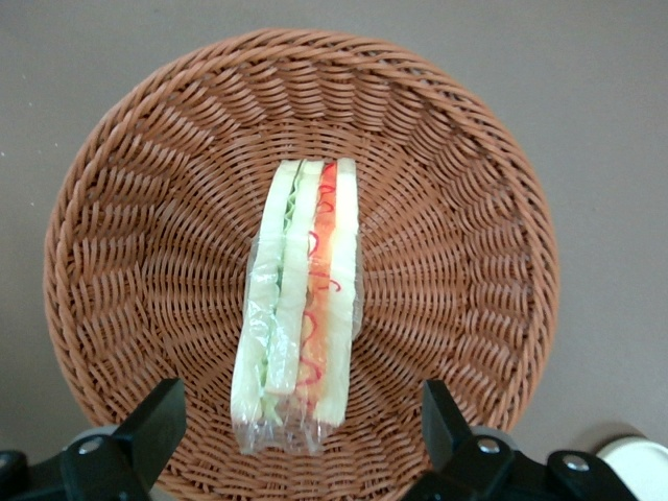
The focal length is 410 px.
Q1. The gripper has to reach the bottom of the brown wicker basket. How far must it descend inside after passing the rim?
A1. About 4.8 cm.

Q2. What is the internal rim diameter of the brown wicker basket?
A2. About 26.1 cm.

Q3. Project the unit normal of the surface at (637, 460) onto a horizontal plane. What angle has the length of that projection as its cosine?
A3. About 87°.

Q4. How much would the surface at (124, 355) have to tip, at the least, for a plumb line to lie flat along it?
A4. About 31°.

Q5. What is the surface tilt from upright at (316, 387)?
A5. About 60°.

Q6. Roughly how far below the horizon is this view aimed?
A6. About 83°.

